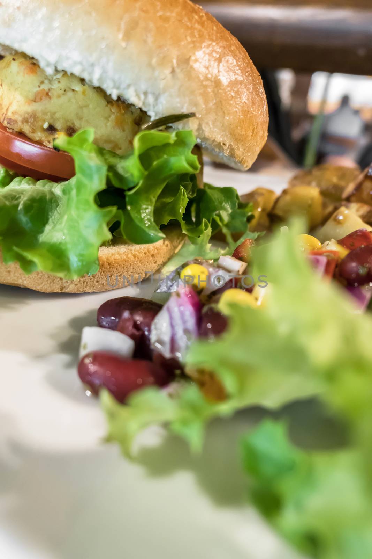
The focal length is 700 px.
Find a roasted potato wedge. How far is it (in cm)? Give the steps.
Location: (327, 179)
Endpoints: (289, 180), (356, 179)
Apparent span = √((356 - 289)² + (180 - 179)²) = 67 px
True span ≈ 2.3 cm
Distance from the camera = focal length × true span / apparent span = 700 × 2.3 / 67 = 24.0 cm
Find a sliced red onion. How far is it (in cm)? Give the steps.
Location: (176, 324)
Endpoints: (164, 356), (190, 287)
Apparent span = √((190 - 164)² + (356 - 287)²) = 74 px
True span ≈ 1.4 cm
Distance from the camera = focal length × true span / apparent span = 700 × 1.4 / 74 = 13.2 cm
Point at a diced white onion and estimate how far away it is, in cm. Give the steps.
Location: (106, 342)
Endpoints: (81, 338), (134, 347)
Apparent span = √((134 - 81)² + (347 - 338)²) = 54 px
True span ≈ 1.0 cm
Distance from the camera = focal length × true span / apparent span = 700 × 1.0 / 54 = 13.0 cm
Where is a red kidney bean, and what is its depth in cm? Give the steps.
Location: (119, 374)
Endpoints: (78, 370), (172, 379)
Apparent span = √((172 - 78)² + (379 - 370)²) = 94 px
True span ≈ 1.7 cm
Distance from the camera = focal length × true span / apparent span = 700 × 1.7 / 94 = 12.7 cm
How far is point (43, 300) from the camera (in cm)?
16.6
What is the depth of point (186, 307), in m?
0.13
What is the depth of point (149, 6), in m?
0.16
